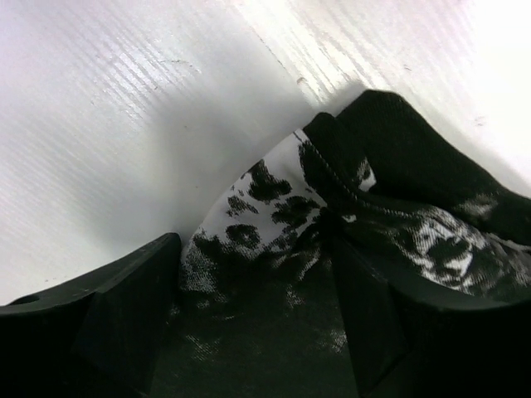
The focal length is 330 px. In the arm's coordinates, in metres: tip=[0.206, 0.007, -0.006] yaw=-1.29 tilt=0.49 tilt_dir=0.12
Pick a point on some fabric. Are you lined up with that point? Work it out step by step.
Fabric: pixel (369, 174)
Going straight down, the gripper lands at: (255, 239)
Error right in the picture ≈ 0.041 m
Error up in the picture ≈ 0.037 m
Picture right, in the arm's axes = (cos(yaw), sin(yaw)) = (cos(-1.29), sin(-1.29)) = (0.277, -0.961)
Picture up, in the arm's axes = (-sin(yaw), cos(yaw)) = (0.961, 0.277)
Move = error right * picture right + error up * picture up = 0.041 * (0.277, -0.961) + 0.037 * (0.961, 0.277) = (0.047, -0.029) m
Goal = tip + move = (0.206, 0.007) + (0.047, -0.029) = (0.253, -0.022) m
Length of the move = sqrt(0.047^2 + (-0.029)^2) = 0.055 m
Lined up (within 0.02 m)? 0.055 >= 0.02, so no
